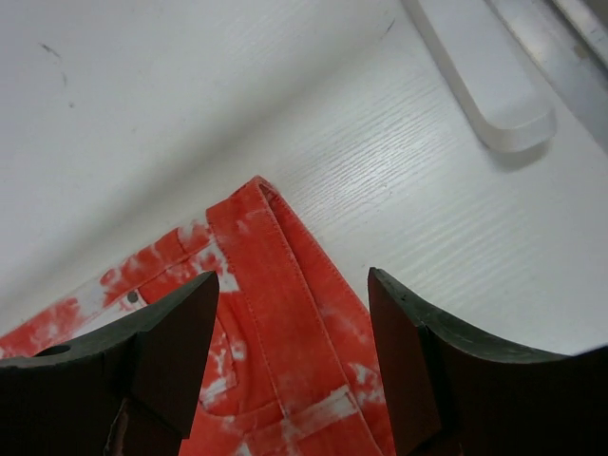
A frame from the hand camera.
Next: point column 8, row 298 or point column 212, row 410, which is closer to the camera? Point column 212, row 410 is nearer the lens.
Taking point column 575, row 64 as the closer one, how much farther is point column 223, row 84, in centimeters? Roughly 4.7 centimeters.
How long would a straight line from point column 223, row 84 to point column 575, row 64 be, in centimeters? They're about 20.7 centimeters apart.
Say which is nearer to the lens: point column 105, row 372 or point column 467, row 71. The nearer one is point column 105, row 372.
Could you estimate how far point column 224, row 133 is from the camera, in centimeters? I'd say 24.7 centimeters.
If you stretched a string from point column 105, row 372 straight to point column 8, row 298, how long would it be, in centimeters? Roughly 28.5 centimeters.
